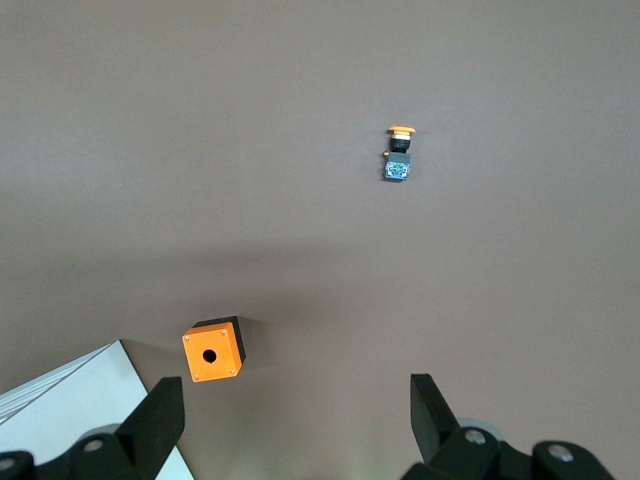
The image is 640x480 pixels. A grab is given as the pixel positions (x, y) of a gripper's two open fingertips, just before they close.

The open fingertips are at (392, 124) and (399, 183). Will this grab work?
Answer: Yes

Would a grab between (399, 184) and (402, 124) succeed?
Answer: Yes

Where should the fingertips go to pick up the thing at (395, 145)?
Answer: [[380, 152], [414, 156]]

